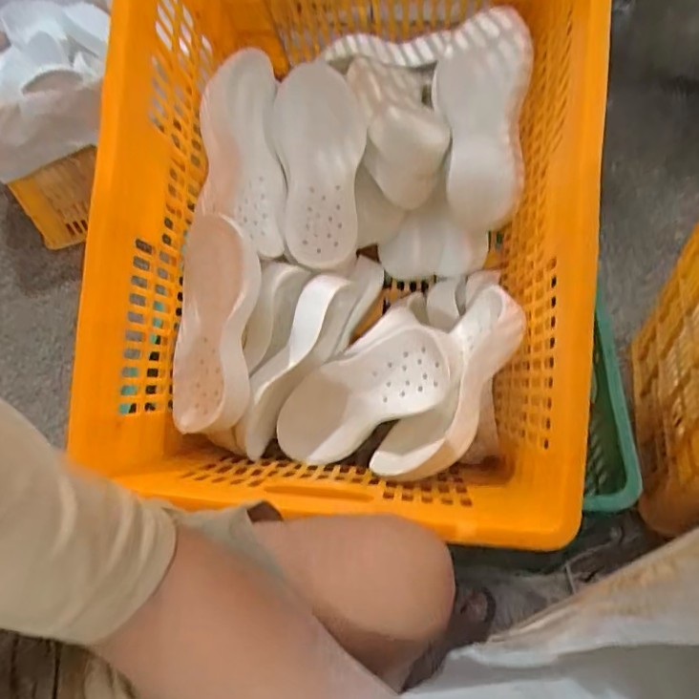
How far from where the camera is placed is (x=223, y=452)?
71.1 cm

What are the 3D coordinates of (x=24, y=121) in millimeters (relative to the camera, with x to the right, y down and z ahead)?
(-697, -488, 1175)

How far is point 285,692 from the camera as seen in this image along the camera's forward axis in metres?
0.281

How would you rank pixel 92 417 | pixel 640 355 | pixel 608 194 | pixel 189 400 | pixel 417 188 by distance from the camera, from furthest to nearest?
1. pixel 608 194
2. pixel 640 355
3. pixel 417 188
4. pixel 189 400
5. pixel 92 417

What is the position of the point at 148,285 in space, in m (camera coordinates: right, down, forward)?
(-0.225, -0.071, 0.613)

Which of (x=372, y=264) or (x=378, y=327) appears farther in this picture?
(x=372, y=264)

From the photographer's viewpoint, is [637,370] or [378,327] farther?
[637,370]

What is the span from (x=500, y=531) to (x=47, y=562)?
34.9 centimetres

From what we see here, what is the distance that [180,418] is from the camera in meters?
0.668

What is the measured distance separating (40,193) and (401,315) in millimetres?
1121

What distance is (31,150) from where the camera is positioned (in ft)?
3.968

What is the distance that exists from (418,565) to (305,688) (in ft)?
0.357

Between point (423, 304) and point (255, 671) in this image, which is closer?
point (255, 671)

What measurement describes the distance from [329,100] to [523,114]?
0.303 meters

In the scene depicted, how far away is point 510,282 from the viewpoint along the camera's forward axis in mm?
816

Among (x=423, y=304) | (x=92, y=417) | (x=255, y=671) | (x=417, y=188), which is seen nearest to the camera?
(x=255, y=671)

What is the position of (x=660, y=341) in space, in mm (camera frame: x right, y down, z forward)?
(634, -17, 1118)

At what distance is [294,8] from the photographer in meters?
0.741

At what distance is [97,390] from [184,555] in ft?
0.920

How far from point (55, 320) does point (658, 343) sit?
4.731ft

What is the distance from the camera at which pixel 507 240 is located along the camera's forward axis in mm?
860

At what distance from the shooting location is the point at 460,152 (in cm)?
72.4

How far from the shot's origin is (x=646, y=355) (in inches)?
46.53
